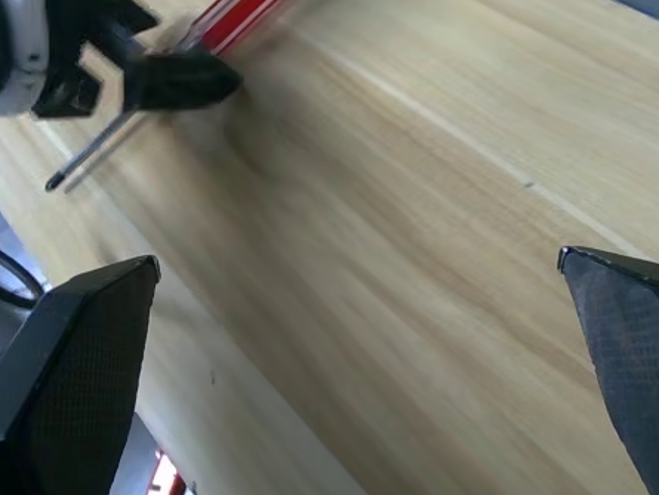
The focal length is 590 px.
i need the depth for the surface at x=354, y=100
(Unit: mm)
293
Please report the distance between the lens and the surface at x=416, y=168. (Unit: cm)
26.9
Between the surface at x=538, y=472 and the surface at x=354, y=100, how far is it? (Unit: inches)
7.3
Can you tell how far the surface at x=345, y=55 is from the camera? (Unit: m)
0.305
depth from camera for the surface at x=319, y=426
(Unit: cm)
24.3
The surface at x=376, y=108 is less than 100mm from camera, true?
no
